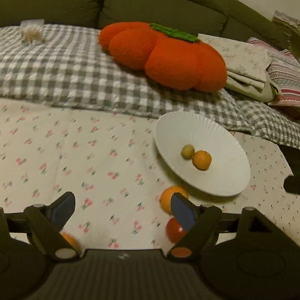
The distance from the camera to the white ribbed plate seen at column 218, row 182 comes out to 14 inches.
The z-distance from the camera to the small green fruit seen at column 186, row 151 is 15 inches.
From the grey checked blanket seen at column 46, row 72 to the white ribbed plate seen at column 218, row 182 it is 16 inches.
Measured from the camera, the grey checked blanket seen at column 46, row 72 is 14 inches away.
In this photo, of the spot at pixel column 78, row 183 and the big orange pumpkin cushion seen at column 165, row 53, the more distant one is the big orange pumpkin cushion seen at column 165, row 53.
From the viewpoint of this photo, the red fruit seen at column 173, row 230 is 10 inches away.
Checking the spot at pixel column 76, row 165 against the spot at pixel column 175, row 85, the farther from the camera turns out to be the spot at pixel column 175, row 85.
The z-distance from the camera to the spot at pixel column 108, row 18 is 29 inches.
